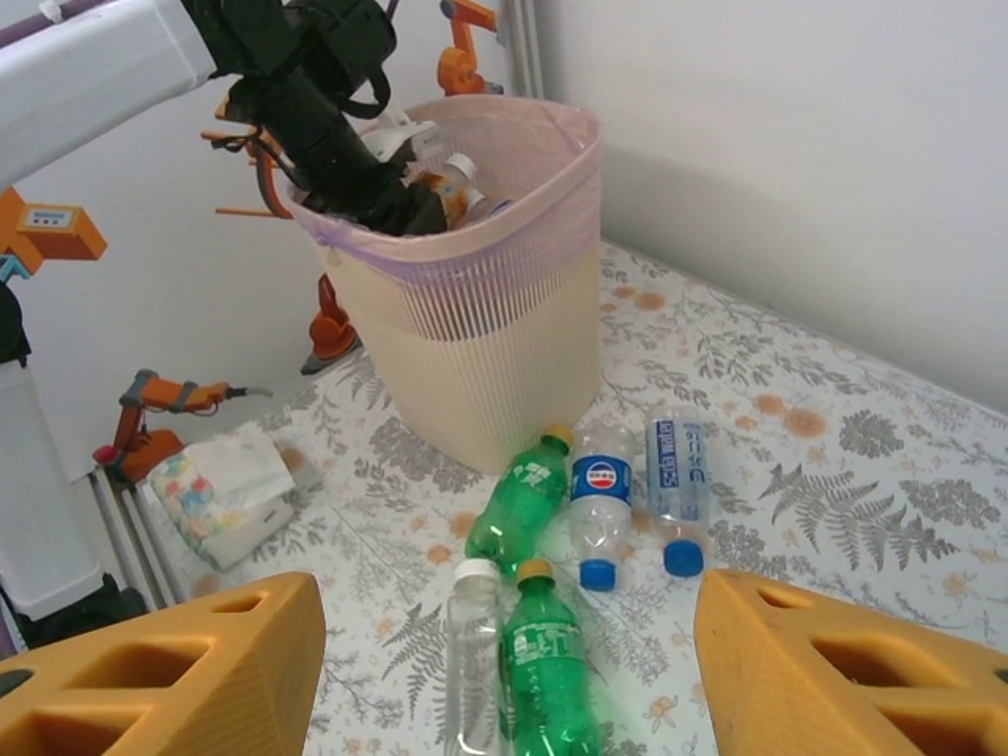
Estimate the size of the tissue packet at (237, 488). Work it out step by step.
Actual size ≈ 11.8 cm
Endpoints: (176, 527), (282, 461)
Size in pixels = √((282 - 176)² + (527 - 461)²) = 125 px
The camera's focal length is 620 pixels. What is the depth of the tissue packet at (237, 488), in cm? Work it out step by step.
Depth = focal length · actual size / size in pixels = 620 · 11.8 / 125 = 58.5 cm
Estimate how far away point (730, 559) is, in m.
0.544
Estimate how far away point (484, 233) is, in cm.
44.4
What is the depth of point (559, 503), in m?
0.584
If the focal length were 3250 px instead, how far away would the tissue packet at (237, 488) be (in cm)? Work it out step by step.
Depth = focal length · actual size / size in pixels = 3250 · 11.8 / 125 = 306.8 cm
